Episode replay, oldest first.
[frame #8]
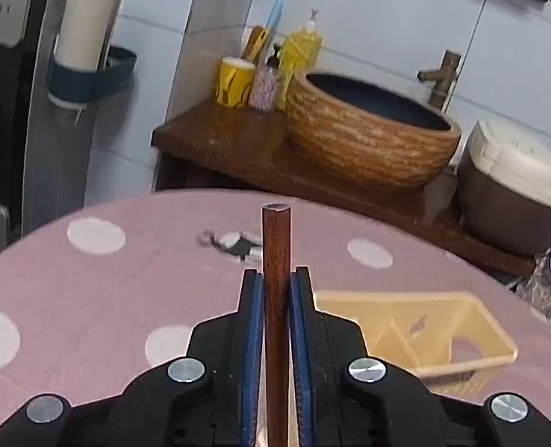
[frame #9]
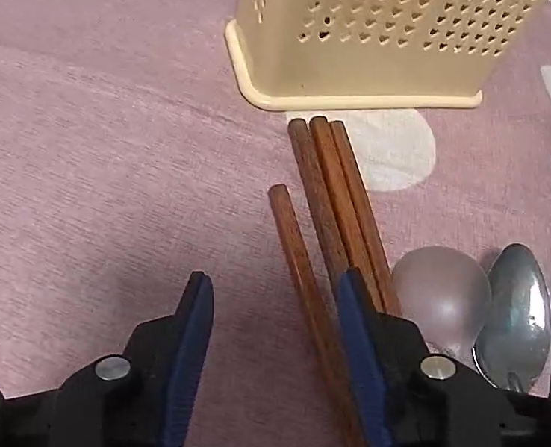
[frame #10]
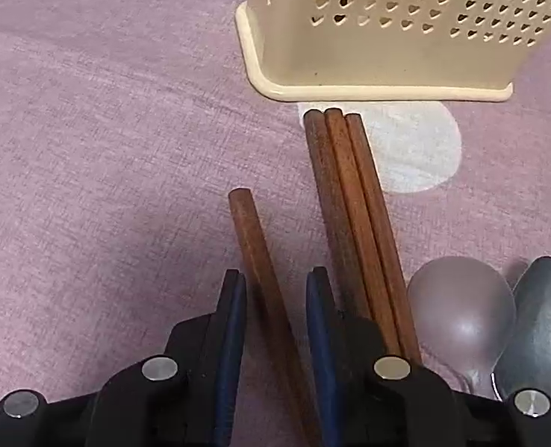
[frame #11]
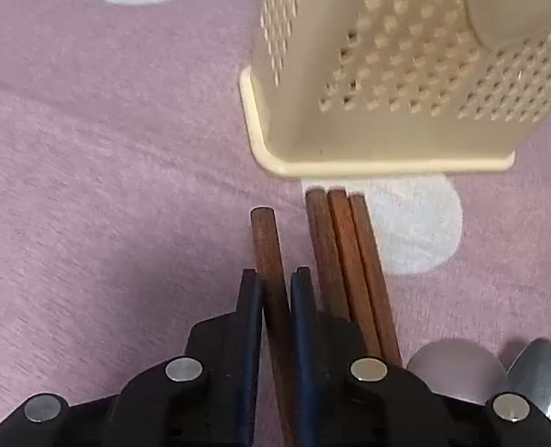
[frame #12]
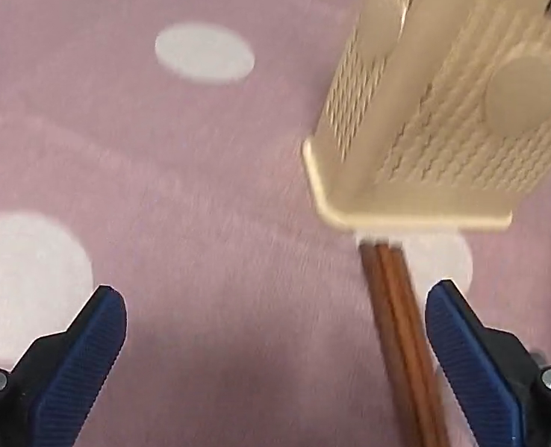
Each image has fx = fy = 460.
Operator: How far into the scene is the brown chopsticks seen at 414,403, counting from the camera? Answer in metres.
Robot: About 0.175 m.
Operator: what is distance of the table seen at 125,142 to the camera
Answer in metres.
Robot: That's 0.226 m.
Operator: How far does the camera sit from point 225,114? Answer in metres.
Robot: I'd estimate 0.259 m.
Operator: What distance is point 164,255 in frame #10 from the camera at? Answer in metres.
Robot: The camera is 0.134 m from point 164,255 in frame #10.
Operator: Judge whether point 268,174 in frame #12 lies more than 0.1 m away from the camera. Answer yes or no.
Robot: yes
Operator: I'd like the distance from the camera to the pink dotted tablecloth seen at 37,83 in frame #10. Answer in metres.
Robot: The depth is 0.154 m.
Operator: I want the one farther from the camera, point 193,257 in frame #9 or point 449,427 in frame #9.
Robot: Point 193,257 in frame #9 is further away.
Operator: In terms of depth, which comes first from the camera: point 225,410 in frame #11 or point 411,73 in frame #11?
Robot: Point 225,410 in frame #11.
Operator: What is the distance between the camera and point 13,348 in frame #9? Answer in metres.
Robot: It's about 0.119 m away.
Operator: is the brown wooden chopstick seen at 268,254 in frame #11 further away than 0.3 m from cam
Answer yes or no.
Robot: no
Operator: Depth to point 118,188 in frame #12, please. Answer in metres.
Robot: Roughly 0.208 m.
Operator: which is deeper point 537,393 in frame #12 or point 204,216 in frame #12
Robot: Looks like point 204,216 in frame #12.
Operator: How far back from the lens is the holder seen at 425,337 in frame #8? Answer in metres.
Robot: The depth is 0.338 m.
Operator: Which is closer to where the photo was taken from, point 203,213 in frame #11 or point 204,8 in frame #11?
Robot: The closer one is point 203,213 in frame #11.
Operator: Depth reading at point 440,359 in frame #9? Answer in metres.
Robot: I'd estimate 0.082 m.
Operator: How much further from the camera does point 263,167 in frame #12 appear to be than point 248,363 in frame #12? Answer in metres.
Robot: Looks like 0.067 m.
